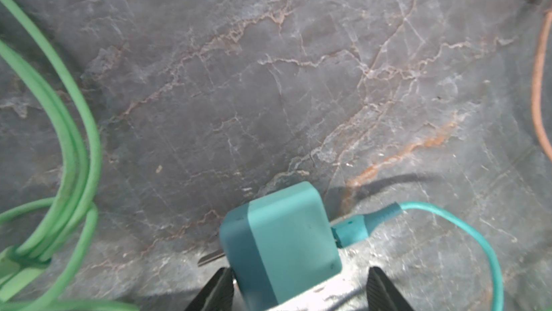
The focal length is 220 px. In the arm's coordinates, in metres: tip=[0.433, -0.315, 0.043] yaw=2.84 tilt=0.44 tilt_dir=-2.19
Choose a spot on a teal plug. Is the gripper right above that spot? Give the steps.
Teal plug: pixel (355, 229)
Where the gripper would land: (294, 277)
Offset right in the picture ≈ 0.031 m
Offset up in the picture ≈ 0.016 m
Picture right, in the arm's axes = (cos(yaw), sin(yaw)) = (cos(2.84), sin(2.84)) = (-0.955, 0.297)
Picture up, in the arm's axes = (-sin(yaw), cos(yaw)) = (-0.297, -0.955)
Move = offset right · picture right + offset up · picture up = 0.031 · (-0.955, 0.297) + 0.016 · (-0.297, -0.955) = (-0.034, -0.006) m
Goal = tip + move = (0.433, -0.315) + (-0.034, -0.006) = (0.399, -0.321) m
Length of the move = √((-0.034)² + (-0.006)²) = 0.035 m
Lined up (within 0.02 m)? 0.035 ≥ 0.02, so no
